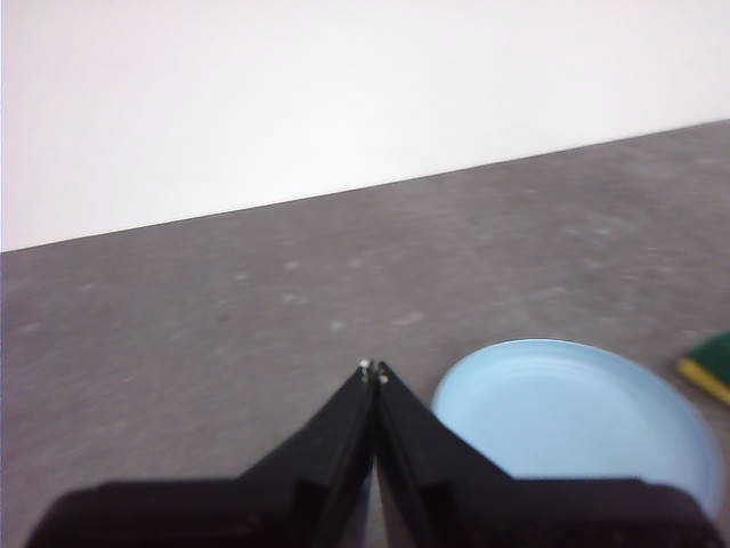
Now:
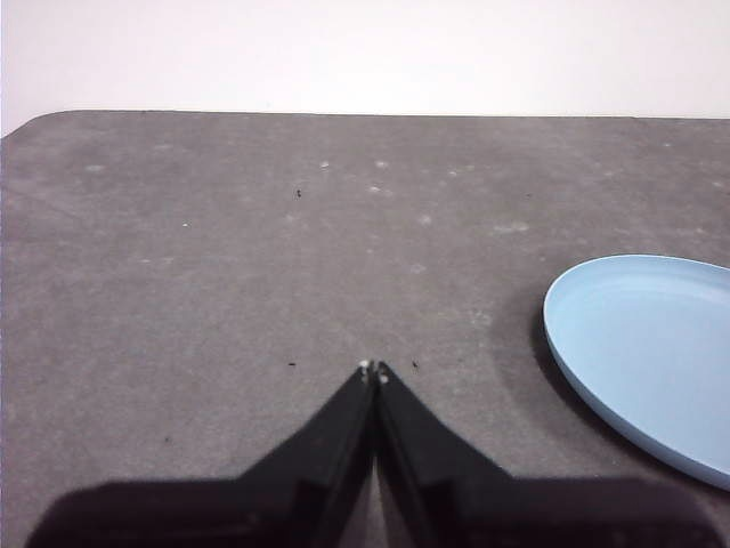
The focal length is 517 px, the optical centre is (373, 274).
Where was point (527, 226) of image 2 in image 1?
[421, 314]
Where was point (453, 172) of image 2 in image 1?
[355, 263]
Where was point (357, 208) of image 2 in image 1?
[277, 324]
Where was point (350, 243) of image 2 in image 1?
[276, 368]
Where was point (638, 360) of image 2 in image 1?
[509, 442]
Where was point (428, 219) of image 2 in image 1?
[340, 324]
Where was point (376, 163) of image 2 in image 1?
[287, 266]
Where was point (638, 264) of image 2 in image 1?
[504, 350]
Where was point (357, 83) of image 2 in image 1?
[258, 180]
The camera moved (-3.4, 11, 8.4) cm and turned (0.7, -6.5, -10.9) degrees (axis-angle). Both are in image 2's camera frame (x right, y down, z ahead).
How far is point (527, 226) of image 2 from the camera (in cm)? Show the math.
In image 1: (421, 314)
Lens distortion: small
With the camera's turn undone = (421, 314) rotated by (-0.7, 6.5, 10.9) degrees = (472, 335)
Shift in y = 335 − 226 = 109 px
Pixels from centre = 335 − 274 = 61 px
Depth = (focal length × move down − pixels from centre × move ahead) ÷ shift = (517 × 11 − 61 × 8.4) ÷ 109 = (5687 − 512.4) ÷ 109 = 5174.6 ÷ 109 = 47.5 cm
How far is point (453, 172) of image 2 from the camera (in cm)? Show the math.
In image 1: (355, 263)
Lens distortion: small
With the camera's turn undone = (355, 263) rotated by (-0.7, 6.5, 10.9) degrees = (415, 272)
Shift in y = 272 − 172 = 100 px
Pixels from centre = 272 − 274 = -2 px
Depth = (focal length × move down − pixels from centre × move ahead) ÷ shift = (517 × 11 − (-2) × 8.4) ÷ 100 = (5687 − (-16.8)) ÷ 100 = 5703.8 ÷ 100 = 57.0 cm
